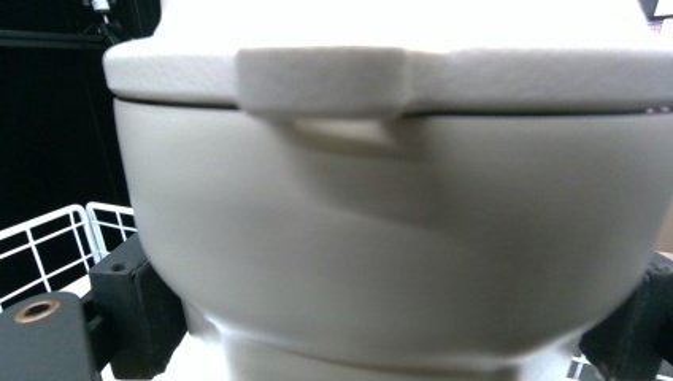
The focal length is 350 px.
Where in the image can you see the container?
(381,230)

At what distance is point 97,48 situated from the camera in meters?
1.02
